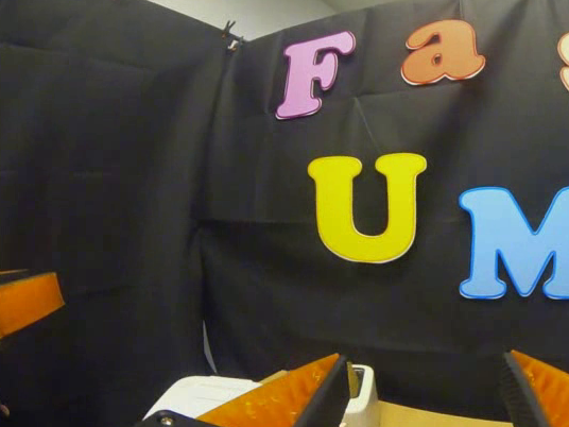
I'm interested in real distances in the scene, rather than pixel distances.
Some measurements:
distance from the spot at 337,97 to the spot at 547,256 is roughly 73 centimeters
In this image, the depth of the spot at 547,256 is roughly 57 centimeters.
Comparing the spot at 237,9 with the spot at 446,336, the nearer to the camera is the spot at 446,336.
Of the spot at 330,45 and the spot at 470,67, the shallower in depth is the spot at 470,67.
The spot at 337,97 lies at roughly 92 centimeters from the camera.
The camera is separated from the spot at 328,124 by 93 centimeters.
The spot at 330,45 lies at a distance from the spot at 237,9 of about 174 centimeters.
